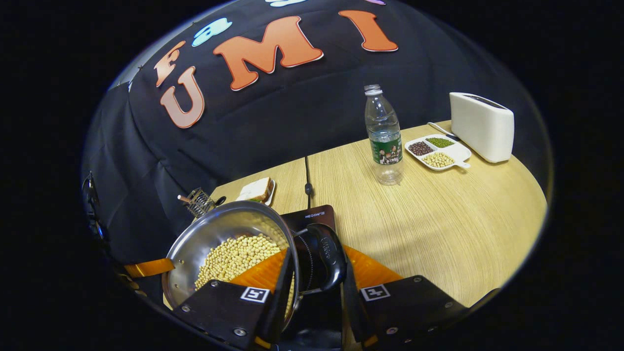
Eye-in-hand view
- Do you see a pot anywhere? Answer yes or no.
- Yes
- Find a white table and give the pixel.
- I can't answer that: there isn't a white table in the photo.
